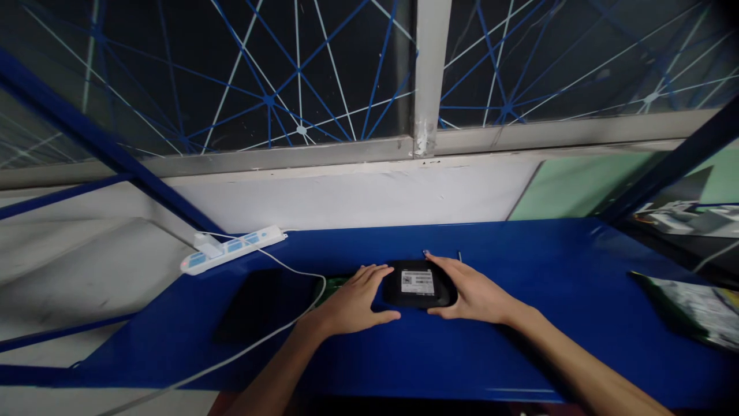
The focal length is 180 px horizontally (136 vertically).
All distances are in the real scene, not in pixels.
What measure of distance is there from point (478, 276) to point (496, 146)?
431 millimetres

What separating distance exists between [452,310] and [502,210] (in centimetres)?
38.9

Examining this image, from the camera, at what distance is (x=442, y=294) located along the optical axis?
31.3 centimetres

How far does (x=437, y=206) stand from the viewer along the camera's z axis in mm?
505

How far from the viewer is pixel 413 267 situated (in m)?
0.364

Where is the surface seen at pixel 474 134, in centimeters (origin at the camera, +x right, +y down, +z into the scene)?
(24.2, -23.6, 45.2)

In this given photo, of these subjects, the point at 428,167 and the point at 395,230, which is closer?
the point at 428,167

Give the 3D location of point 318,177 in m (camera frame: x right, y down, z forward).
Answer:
(-0.141, -0.090, 0.436)

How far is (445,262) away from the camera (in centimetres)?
32.5

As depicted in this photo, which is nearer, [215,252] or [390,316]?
[390,316]

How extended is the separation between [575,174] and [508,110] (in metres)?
0.255

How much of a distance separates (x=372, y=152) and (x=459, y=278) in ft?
1.313

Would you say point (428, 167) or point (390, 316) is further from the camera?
point (428, 167)

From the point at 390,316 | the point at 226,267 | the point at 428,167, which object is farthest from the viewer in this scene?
the point at 226,267

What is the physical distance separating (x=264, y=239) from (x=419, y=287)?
0.453 meters

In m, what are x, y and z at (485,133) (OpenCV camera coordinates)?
(0.276, -0.242, 0.461)

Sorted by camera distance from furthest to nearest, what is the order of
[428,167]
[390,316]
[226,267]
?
[226,267]
[428,167]
[390,316]

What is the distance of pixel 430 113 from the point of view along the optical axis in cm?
39.0

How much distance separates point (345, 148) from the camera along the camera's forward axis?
448 mm

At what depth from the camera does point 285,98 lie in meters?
0.380

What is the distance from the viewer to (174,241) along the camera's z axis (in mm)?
644

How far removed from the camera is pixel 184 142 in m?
0.459

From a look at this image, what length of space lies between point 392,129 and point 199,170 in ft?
1.825
